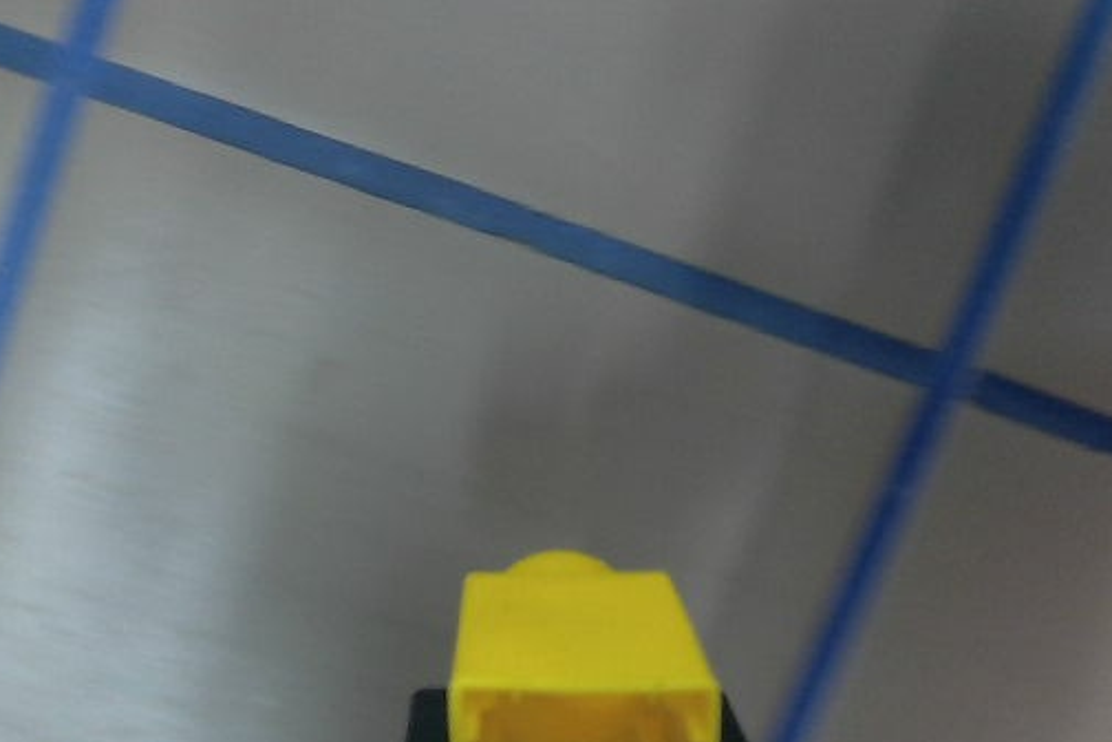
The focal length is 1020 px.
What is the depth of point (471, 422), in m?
0.268
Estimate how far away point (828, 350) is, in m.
0.269
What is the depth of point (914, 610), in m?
0.279
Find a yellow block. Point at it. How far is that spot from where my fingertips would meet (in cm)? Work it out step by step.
Where the fingertips would meet: pixel (579, 740), depth: about 16.0 cm
Yellow block: pixel (585, 690), depth: about 12.4 cm
Ahead = object depth - fingertip depth = 12.4 - 16.0 = -3.6 cm
Right of the fingertips: about -0.2 cm
Down from the fingertips: about -1.9 cm
Straight-line distance = sqrt(ahead^2 + right^2 + down^2) = sqrt((-3.6)^2 + (-0.2)^2 + (-1.9)^2) = 4.1 cm
